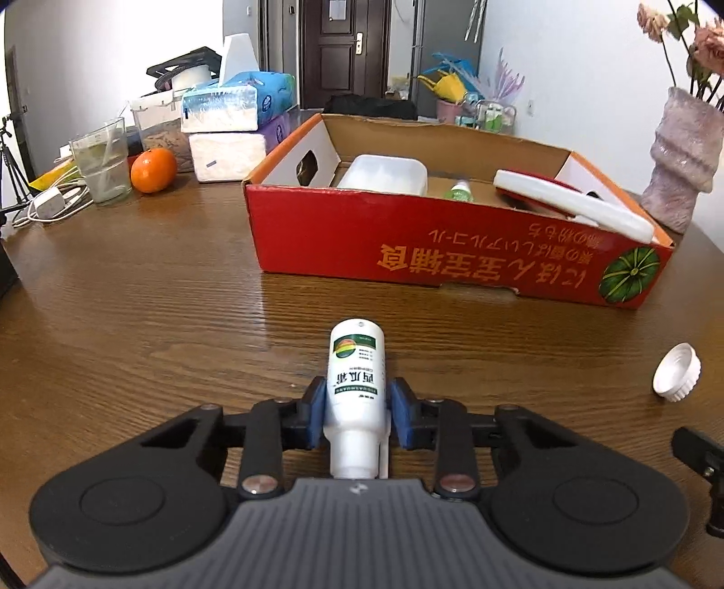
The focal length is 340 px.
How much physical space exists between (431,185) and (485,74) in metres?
2.477

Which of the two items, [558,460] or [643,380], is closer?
[558,460]

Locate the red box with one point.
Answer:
[452,253]

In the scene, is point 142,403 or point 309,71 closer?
point 142,403

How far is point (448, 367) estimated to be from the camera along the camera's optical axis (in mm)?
187

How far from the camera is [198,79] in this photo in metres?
0.348

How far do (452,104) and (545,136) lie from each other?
1.067 meters

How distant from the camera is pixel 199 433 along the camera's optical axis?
76mm

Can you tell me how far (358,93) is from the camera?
3919mm

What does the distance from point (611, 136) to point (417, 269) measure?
3.783 ft

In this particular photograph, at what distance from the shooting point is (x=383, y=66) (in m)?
3.632

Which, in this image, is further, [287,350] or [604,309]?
[604,309]

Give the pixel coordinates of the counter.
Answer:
[158,295]

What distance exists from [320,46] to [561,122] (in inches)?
146.63

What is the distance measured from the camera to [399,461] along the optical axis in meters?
0.145

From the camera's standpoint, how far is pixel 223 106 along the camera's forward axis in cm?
30.5

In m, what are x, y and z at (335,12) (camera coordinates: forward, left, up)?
(3.125, 0.315, 3.698)

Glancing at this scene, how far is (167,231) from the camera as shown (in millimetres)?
291

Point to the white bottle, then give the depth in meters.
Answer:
[355, 385], 0.135 meters

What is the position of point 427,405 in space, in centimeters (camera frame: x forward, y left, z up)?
(10.4, -2.2, -3.3)
